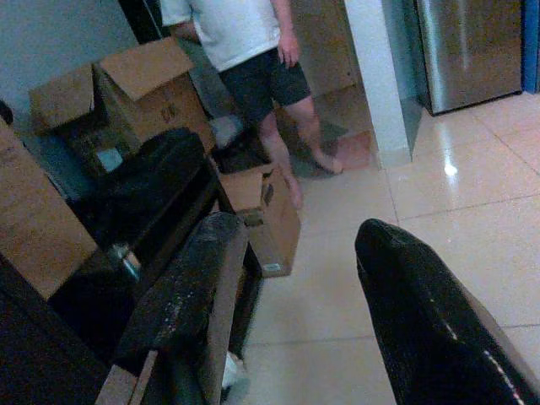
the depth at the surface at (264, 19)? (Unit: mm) 1372
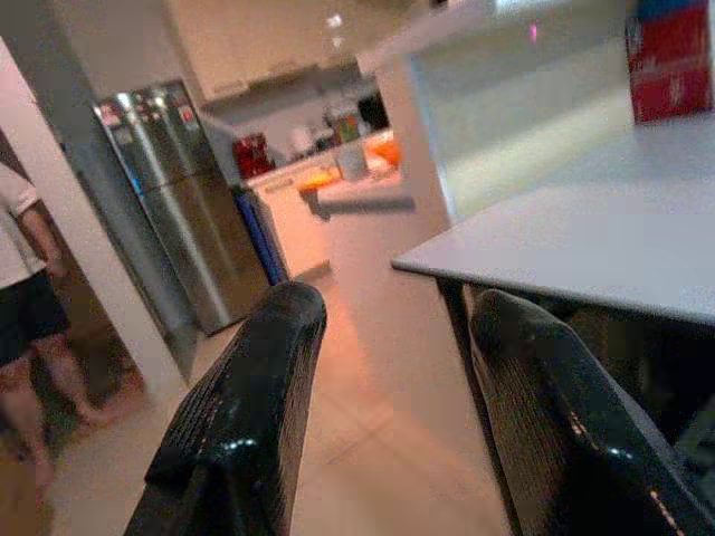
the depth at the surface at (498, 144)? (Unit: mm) 817
